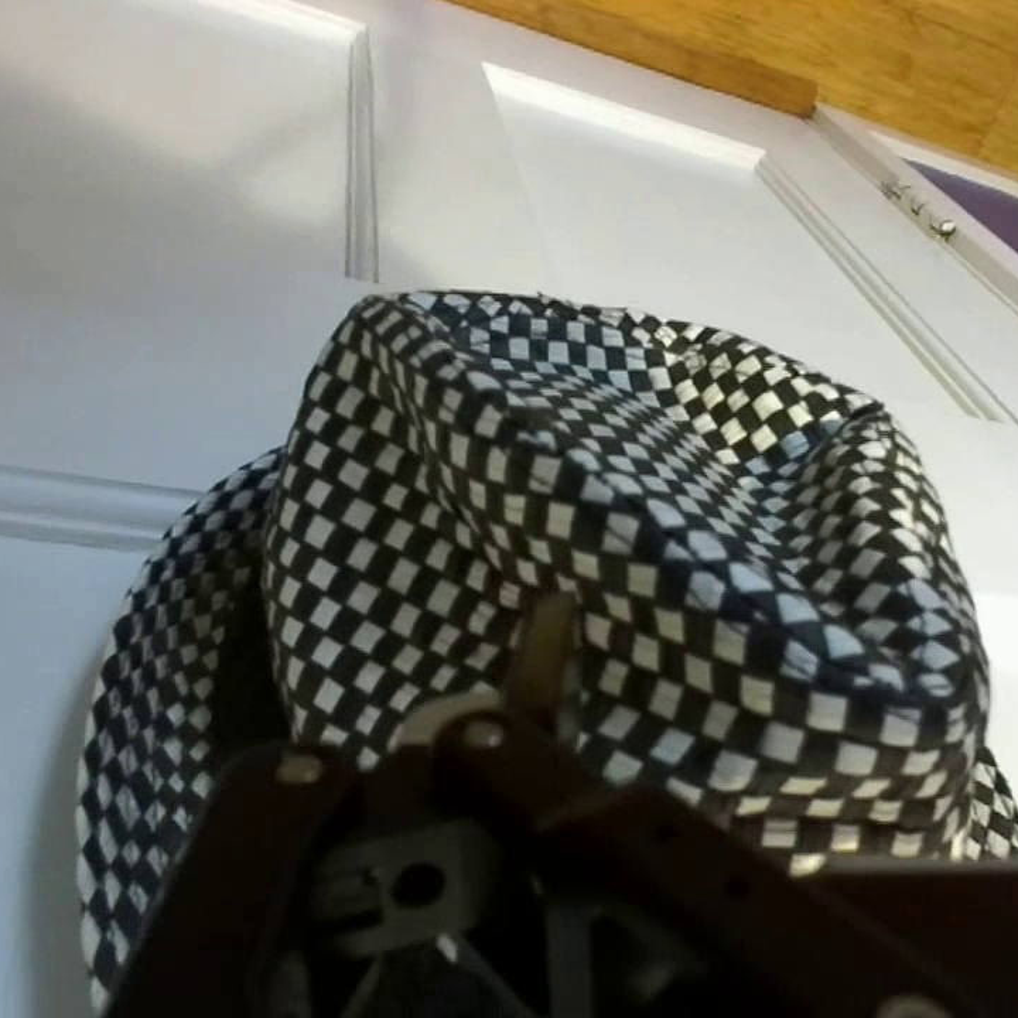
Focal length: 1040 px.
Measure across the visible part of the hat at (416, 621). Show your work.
True size: about 19.1 cm
Opposite edges: (100, 673), (947, 534)
Apparent size = sqrt((947 - 100)^2 + (673 - 534)^2) = 858 px
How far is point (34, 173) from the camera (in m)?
0.479
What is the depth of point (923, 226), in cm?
97.4
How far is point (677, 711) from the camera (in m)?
0.169
